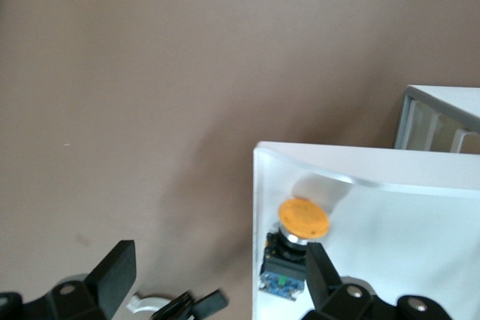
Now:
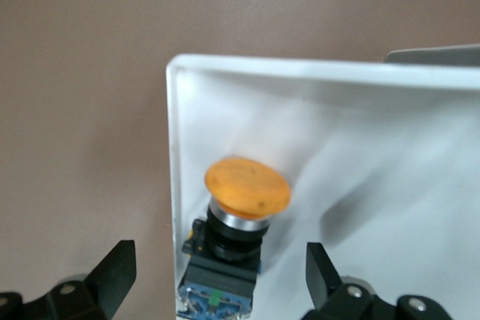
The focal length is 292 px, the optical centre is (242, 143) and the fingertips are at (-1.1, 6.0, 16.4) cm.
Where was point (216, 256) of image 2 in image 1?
[284, 257]
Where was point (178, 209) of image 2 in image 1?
[259, 227]
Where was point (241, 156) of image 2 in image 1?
[298, 196]
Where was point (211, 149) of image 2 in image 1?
[279, 192]
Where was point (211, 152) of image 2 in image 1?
[280, 194]
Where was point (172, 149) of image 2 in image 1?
[255, 193]
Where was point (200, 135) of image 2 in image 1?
[273, 183]
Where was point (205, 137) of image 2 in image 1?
[276, 185]
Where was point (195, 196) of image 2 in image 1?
[269, 218]
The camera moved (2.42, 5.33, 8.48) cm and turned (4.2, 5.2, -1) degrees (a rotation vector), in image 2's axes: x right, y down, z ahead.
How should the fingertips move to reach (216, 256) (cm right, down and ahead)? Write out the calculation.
Same point in image 1: (284, 257)
Lens distortion: small
Corrected for the turn = (284, 257) rotated by (-4.2, -5.2, 1) degrees = (256, 282)
Parallax in x = 256 - 216 = 40 px
Pixels from centre = 256 - 242 = 14 px
Depth = (focal length * move right - pixels from centre * move ahead) / parallax = (292 * 2.42 - 14 * 8.48) / 40 = (706.64 - 118.72) / 40 = 587.92 / 40 = 14.7 cm
Right of the camera = (x - centre x) * depth / focal length = (216 - 242) * 14.7 / 292 = -1.3 cm
Down from the camera = (y - centre y) * depth / focal length = (256 - 143) * 14.7 / 292 = 5.7 cm
From the fingertips = (right, down, depth) - fingertips = (-1.3, 5.7, 14.7) - (-1.1, 6.0, 16.4) = (-0.2, -0.3, -1.7) cm
Between the fingers? yes
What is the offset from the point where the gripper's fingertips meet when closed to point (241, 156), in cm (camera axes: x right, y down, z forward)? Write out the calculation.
Same point in image 1: (298, 196)
Lens distortion: small
Corrected for the turn = (298, 196) rotated by (-4.2, -5.2, 1) degrees = (270, 218)
Parallax in y = 218 - 156 = 62 px
Pixels from centre = 218 - 143 = 75 px
Depth = (focal length * move down - pixels from centre * move ahead) / parallax = (292 * 5.33 - 75 * 8.48) / 62 = (1556.36 - 636) / 62 = 920.36 / 62 = 14.8 cm
Right of the camera = (x - centre x) * depth / focal length = (241 - 242) * 14.8 / 292 = -0.1 cm
Down from the camera = (y - centre y) * depth / focal length = (156 - 143) * 14.8 / 292 = 0.7 cm
From the fingertips = (right, down, depth) - fingertips = (-0.1, 0.7, 14.8) - (-1.1, 6.0, 16.4) = (1.0, -5.3, -1.6) cm
Between the fingers? no
